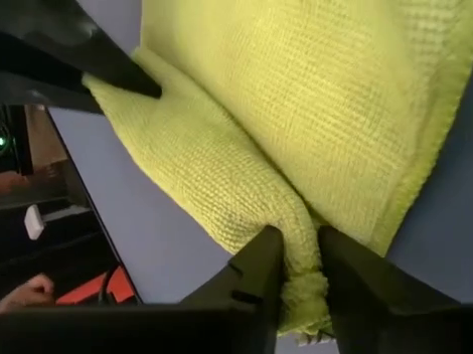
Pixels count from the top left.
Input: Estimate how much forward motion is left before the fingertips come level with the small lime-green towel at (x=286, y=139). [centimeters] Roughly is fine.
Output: 2 centimeters
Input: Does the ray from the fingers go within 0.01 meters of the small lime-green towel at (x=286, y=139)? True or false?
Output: false
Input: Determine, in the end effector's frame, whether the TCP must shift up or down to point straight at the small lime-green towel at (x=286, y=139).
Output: up
